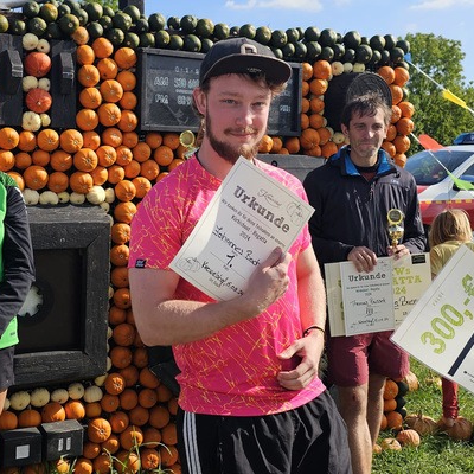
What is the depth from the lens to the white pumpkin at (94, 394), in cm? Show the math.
Edges: (83, 394), (103, 394)
True span parallel to the image plane ≈ 9.9 cm
Apparent span = 103 − 83 = 20 px
Focal length ≈ 810 px
Distance = focal length × true span ÷ apparent span = 810 × 9.9 ÷ 20 = 400.9 cm
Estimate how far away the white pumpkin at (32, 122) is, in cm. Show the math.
Edges: (31, 111), (31, 132)
True span parallel to the image plane ≈ 10.0 cm
Apparent span = 132 − 111 = 21 px
Distance = focal length × true span ÷ apparent span = 810 × 10.0 ÷ 21 = 385.7 cm
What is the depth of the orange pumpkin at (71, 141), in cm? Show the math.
Edges: (71, 129), (71, 153)
True span parallel to the image plane ≈ 12.2 cm
Apparent span = 153 − 129 = 24 px
Distance = focal length × true span ÷ apparent span = 810 × 12.2 ÷ 24 = 411.8 cm
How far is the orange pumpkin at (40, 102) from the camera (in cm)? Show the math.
Edges: (24, 100), (51, 100)
True span parallel to the image plane ≈ 13.1 cm
Apparent span = 51 − 24 = 27 px
Distance = focal length × true span ÷ apparent span = 810 × 13.1 ÷ 27 = 393.0 cm
